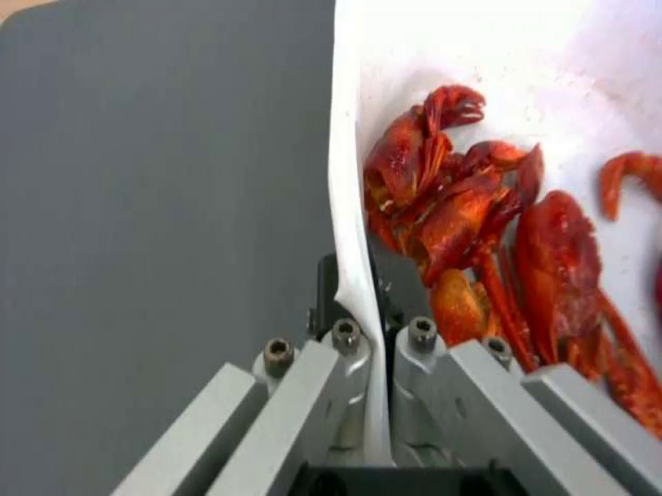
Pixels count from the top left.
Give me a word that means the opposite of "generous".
"Stingy" means the opposite of "generous".

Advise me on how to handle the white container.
Grip its rim firmly and keep it level so that what's inside doesn't slide or spill out.

The surface at (149, 273) or the surface at (213, 37), which one's closer?
surface at (149, 273)

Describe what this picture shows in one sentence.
A metal gripper is at the edge of a white container holding red-orange crustacean pieces that look like crayfish or crab, beside a plain dark grey surface.

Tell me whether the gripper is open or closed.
The gripper looks closed or nearly closed, with its fingers pinching the rim of the white container.

Compute the depth of the shells @ (476, 227) in camera coordinates. I need it in inches.
6.6

